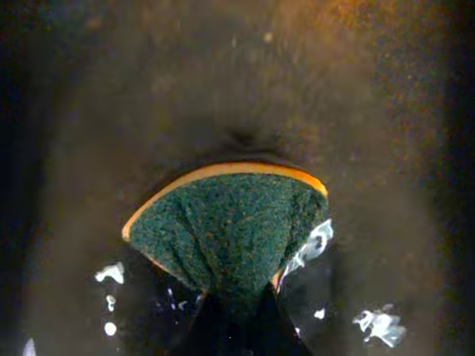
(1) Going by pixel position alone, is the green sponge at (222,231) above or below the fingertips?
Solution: above
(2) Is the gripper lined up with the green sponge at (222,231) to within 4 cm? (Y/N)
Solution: Y
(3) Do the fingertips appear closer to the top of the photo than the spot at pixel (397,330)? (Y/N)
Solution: Y
